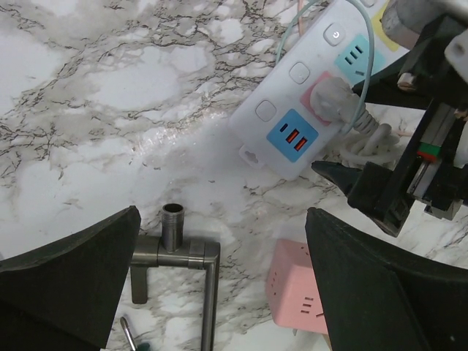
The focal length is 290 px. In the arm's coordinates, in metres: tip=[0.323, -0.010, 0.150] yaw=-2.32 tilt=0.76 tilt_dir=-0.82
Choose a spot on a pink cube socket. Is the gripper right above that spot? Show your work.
Pink cube socket: at (293, 296)
Where the gripper would land: (220, 182)
Offset right in the picture ≈ 0.060 m
Offset up in the picture ≈ -0.091 m
Picture right, in the arm's axes = (cos(yaw), sin(yaw)) = (cos(-2.32), sin(-2.32)) = (-0.681, -0.732)
Picture up, in the arm's axes = (-sin(yaw), cos(yaw)) = (0.732, -0.681)
Move = offset right × picture right + offset up × picture up = 0.060 × (-0.681, -0.732) + (-0.091) × (0.732, -0.681) = (-0.107, 0.018) m
Goal = tip + move = (0.323, -0.010) + (-0.107, 0.018) = (0.216, 0.008) m
Distance to move = √((-0.107)² + 0.018²) = 0.109 m
Lined up (within 0.02 m)? 0.109 ≥ 0.02, so no
